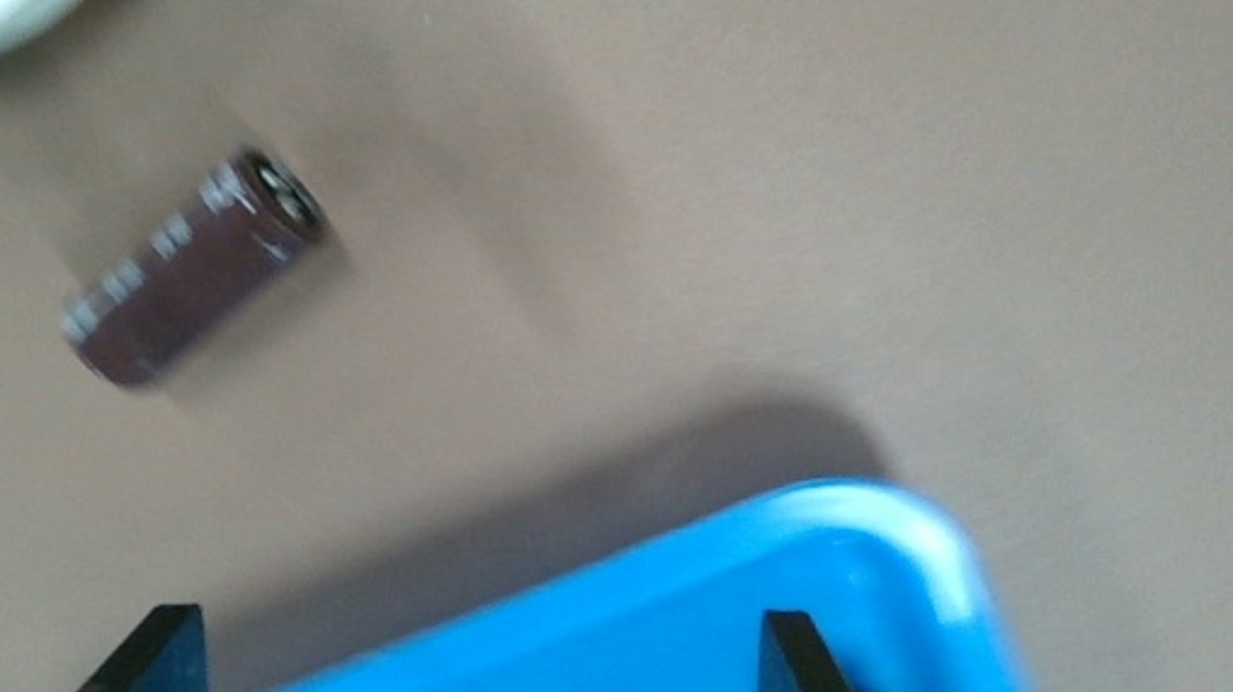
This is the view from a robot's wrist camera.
the dark brown capacitor tip-to-tip length - 2.6 inches
the dark brown capacitor grasp width - 1.0 inches
the dark brown capacitor z-depth - 8.4 inches
